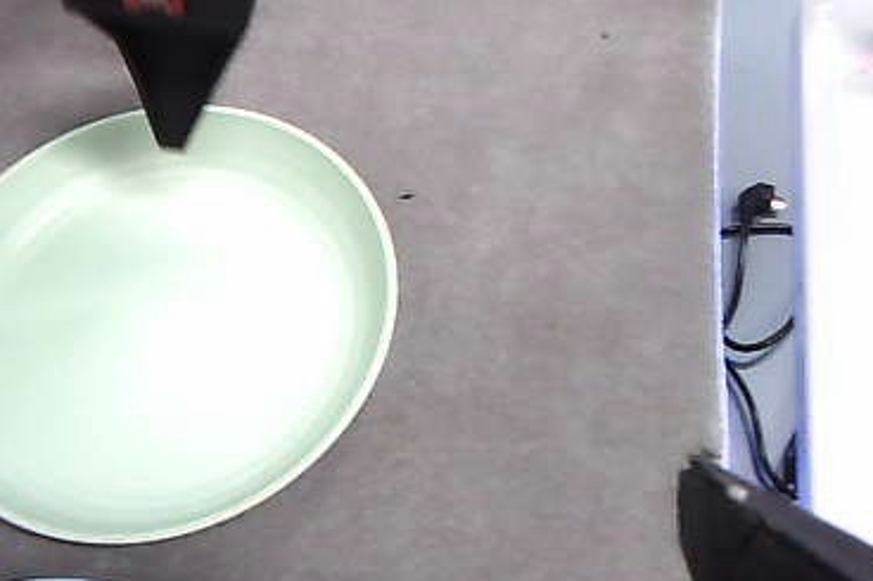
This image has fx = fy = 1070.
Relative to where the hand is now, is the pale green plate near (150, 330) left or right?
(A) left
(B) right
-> A
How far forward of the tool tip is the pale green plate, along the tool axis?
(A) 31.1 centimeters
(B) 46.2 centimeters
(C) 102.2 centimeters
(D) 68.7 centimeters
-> A
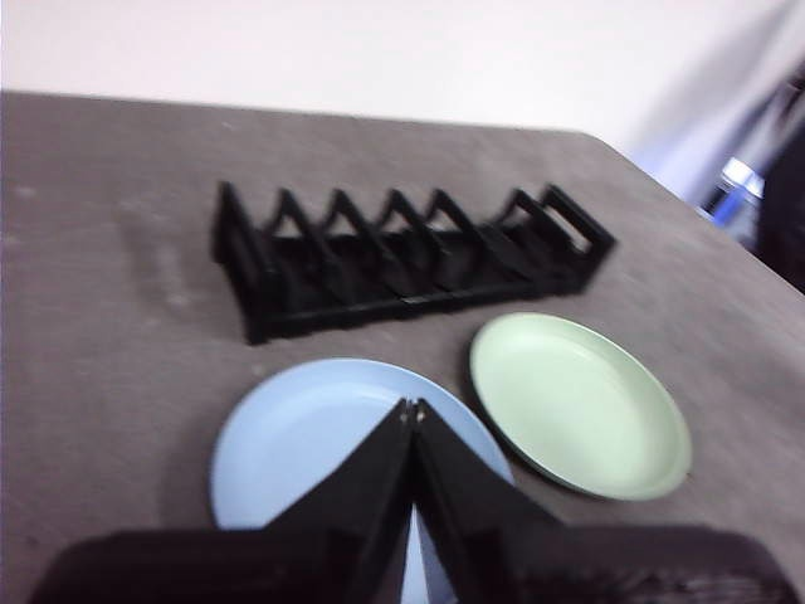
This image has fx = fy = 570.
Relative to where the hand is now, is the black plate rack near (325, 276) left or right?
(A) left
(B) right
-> A
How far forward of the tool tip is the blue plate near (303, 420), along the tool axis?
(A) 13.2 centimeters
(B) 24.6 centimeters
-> B
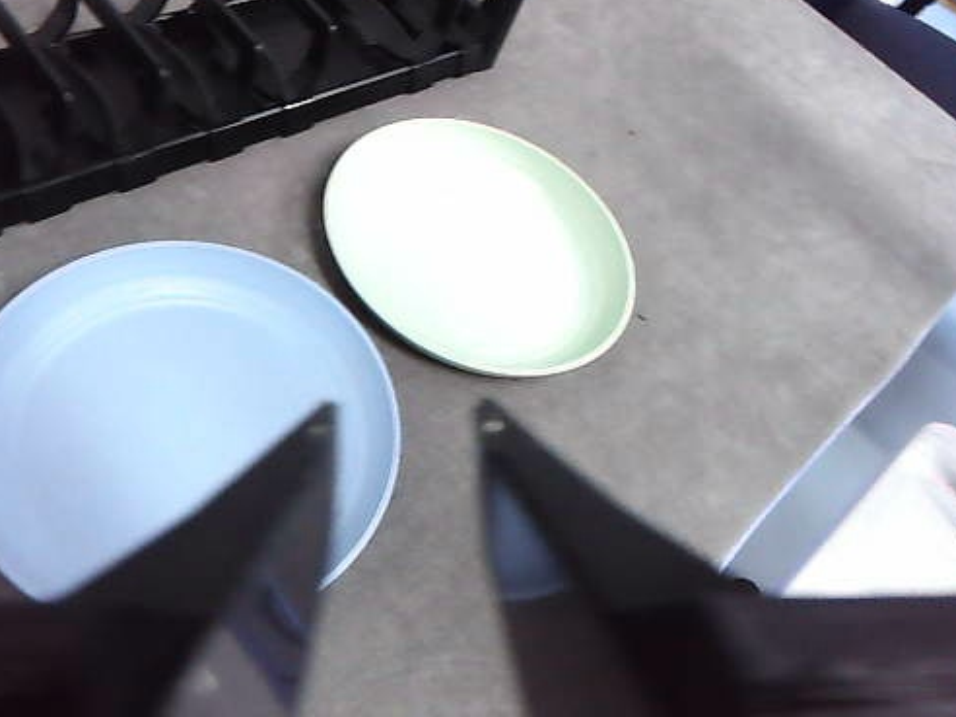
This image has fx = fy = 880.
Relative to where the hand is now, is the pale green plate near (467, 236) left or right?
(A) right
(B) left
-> A
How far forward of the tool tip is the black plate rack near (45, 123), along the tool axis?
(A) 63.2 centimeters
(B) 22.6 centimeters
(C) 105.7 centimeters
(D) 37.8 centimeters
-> D
